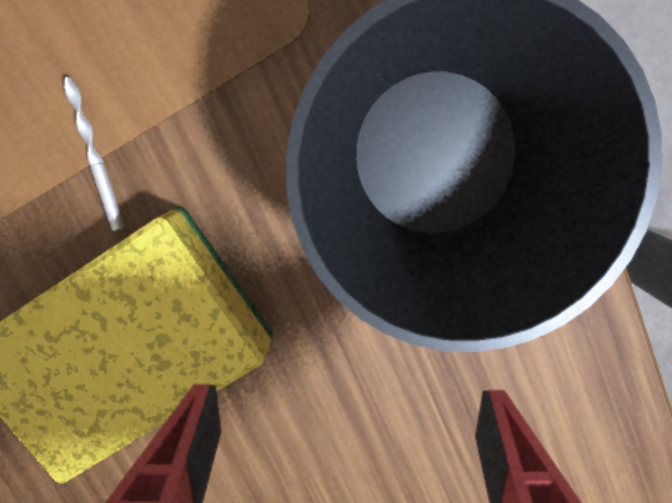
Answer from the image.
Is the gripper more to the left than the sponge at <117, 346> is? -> no
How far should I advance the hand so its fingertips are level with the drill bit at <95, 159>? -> It's 4 inches.
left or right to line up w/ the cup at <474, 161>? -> Right, that's it.
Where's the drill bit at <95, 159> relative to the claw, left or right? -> For the drill bit at <95, 159>, it's left.
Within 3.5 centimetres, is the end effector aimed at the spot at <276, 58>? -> no
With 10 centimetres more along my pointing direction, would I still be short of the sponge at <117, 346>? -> no
